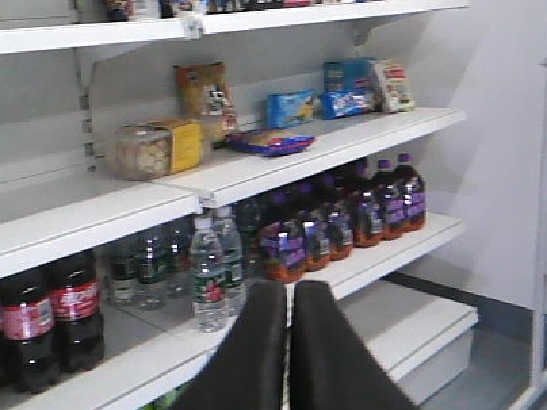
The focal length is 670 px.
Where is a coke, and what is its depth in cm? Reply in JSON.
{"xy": [79, 332], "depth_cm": 114.3}
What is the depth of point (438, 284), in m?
2.173
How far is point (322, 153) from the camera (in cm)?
137.4
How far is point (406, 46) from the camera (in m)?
2.033
